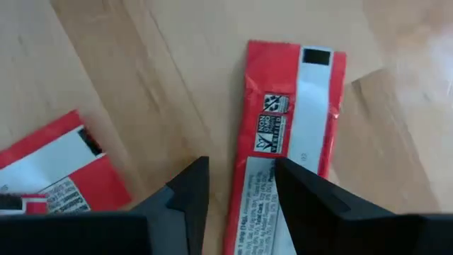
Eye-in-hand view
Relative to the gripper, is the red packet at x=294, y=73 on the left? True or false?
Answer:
false
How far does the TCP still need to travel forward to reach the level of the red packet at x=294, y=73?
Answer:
Ignoring sideways offset, the red packet at x=294, y=73 is ahead of the fingertips along the gripper's axis by 1.6 cm.
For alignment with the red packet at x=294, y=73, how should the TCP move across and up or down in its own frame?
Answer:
The alignment correction needed for the red packet at x=294, y=73 in the end effector's frame is 2.2 cm right and 4.2 cm up.
